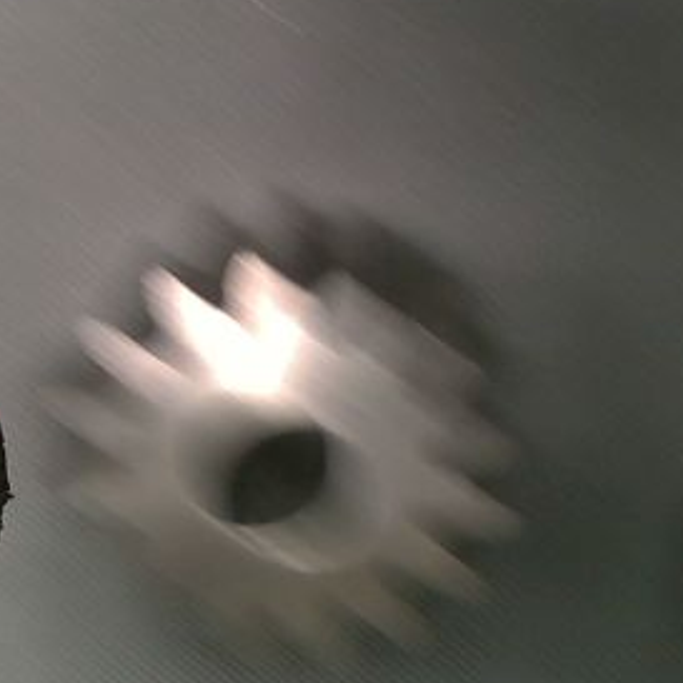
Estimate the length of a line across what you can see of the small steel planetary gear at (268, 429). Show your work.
Actual span ≈ 5.2 cm
Edges: (156, 333), (464, 597)
Apparent span = √((464 − 156)² + (597 − 333)²) = 406 px
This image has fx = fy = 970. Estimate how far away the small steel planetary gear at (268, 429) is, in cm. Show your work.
Depth = focal length × actual span ÷ apparent span = 970 × 5.2 ÷ 406 = 12.4 cm
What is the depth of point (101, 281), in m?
0.113
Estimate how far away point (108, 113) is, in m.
0.108
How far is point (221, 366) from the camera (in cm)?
11.4
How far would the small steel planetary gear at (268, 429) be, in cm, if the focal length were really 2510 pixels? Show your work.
Depth = focal length × actual span ÷ apparent span = 2510 × 5.2 ÷ 406 = 32.1 cm
